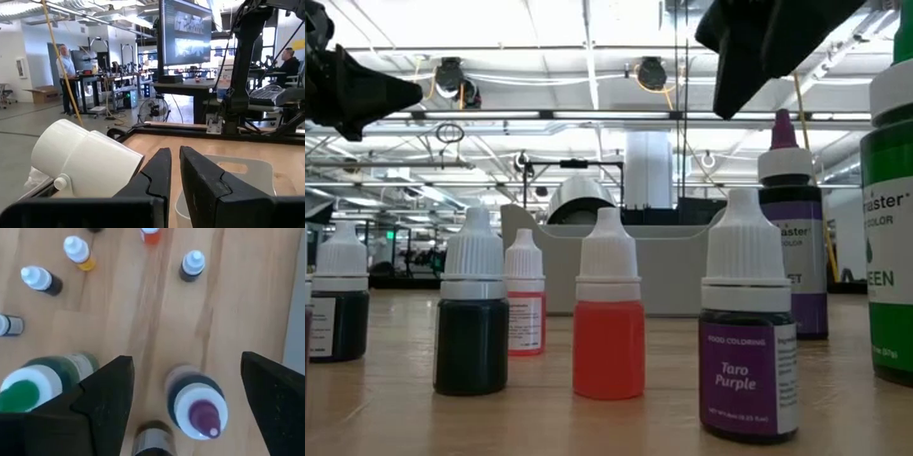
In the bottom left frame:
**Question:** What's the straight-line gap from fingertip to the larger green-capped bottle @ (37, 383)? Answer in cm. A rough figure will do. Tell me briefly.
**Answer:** The gap from the gripper tips to the larger green-capped bottle @ (37, 383) is around 8 cm.

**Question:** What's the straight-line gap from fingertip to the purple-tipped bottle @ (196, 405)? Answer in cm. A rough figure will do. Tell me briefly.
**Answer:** The gap from the gripper tips to the purple-tipped bottle @ (196, 405) is around 3 cm.

